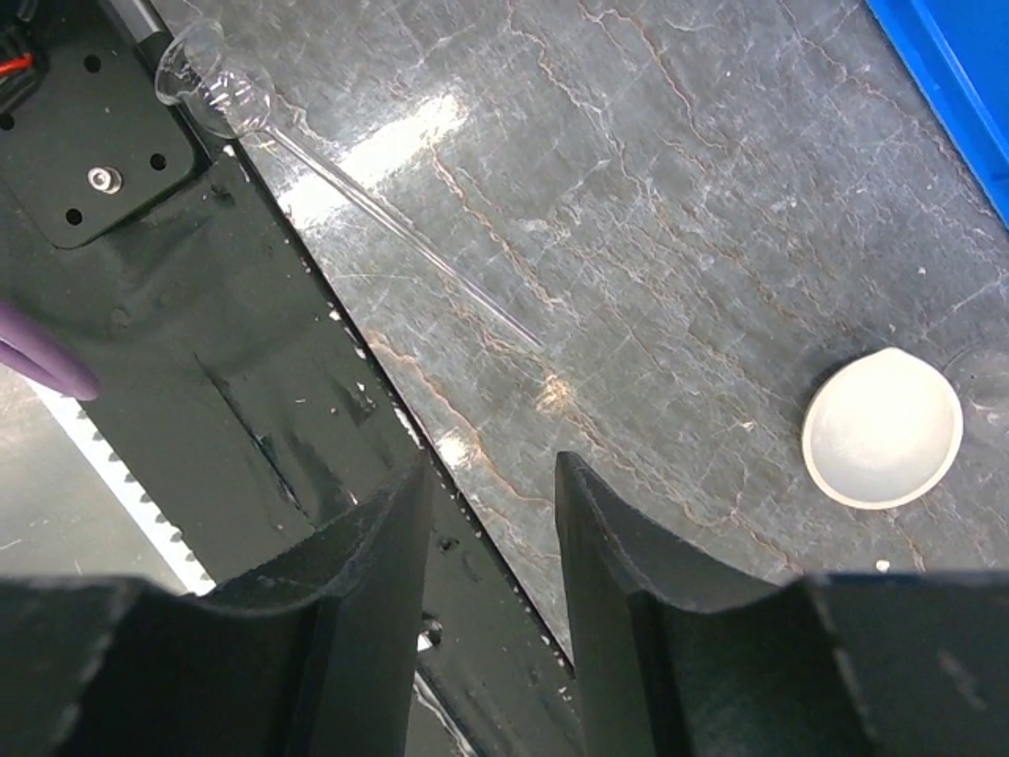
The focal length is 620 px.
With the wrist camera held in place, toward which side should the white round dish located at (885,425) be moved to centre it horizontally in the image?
left
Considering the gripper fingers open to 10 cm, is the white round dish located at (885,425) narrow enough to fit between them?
Yes
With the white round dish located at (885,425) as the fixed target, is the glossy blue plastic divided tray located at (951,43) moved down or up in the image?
down
